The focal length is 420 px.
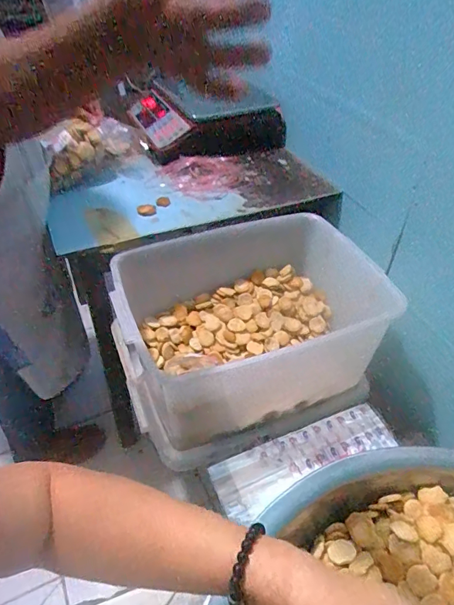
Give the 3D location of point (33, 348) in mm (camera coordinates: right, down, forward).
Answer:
(-441, 105, 965)

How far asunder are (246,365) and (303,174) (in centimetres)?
58.7

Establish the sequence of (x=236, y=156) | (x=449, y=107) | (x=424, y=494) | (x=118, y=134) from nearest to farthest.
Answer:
1. (x=424, y=494)
2. (x=449, y=107)
3. (x=118, y=134)
4. (x=236, y=156)

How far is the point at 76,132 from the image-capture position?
88.3 centimetres

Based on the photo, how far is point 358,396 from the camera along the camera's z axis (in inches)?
34.55

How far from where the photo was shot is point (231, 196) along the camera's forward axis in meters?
0.896

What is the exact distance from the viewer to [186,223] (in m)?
0.839

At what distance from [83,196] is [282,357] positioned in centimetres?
51.7

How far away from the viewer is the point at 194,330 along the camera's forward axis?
881 millimetres

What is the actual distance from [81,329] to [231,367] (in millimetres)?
482

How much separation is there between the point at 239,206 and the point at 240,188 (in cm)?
7.8

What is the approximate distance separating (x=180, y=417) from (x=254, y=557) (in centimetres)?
42.7

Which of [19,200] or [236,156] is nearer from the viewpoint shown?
[19,200]

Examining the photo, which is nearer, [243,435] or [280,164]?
[243,435]

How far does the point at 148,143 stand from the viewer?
3.146 feet

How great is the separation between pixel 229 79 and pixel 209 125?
13.4 cm

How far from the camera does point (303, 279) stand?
0.953 m

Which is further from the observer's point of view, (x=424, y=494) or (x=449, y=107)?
(x=449, y=107)

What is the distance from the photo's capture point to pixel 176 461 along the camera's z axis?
0.753 m

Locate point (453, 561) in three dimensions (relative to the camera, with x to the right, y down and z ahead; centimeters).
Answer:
(28.2, 32.3, 52.9)

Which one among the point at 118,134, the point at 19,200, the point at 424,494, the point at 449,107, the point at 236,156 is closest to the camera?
the point at 424,494

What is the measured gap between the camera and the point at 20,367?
0.971 m

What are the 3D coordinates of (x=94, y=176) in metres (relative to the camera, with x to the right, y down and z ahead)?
(-0.282, -0.267, 0.902)
